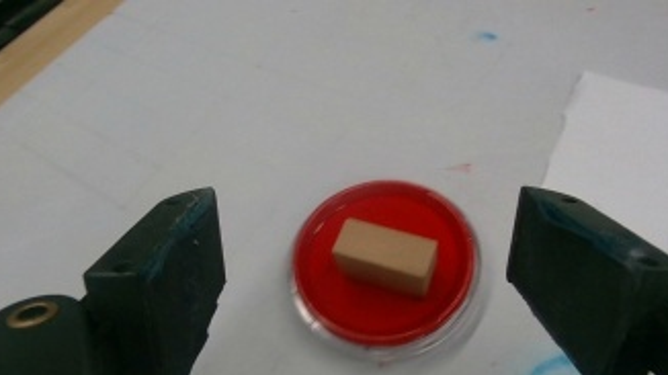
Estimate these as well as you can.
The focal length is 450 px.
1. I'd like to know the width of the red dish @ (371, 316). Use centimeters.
7.5 cm
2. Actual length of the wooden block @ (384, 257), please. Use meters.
0.037 m
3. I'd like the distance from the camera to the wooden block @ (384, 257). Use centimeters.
15.9 cm
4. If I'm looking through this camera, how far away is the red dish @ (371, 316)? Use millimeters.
173 mm
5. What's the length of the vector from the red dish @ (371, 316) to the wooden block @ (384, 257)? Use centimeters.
2.8 cm
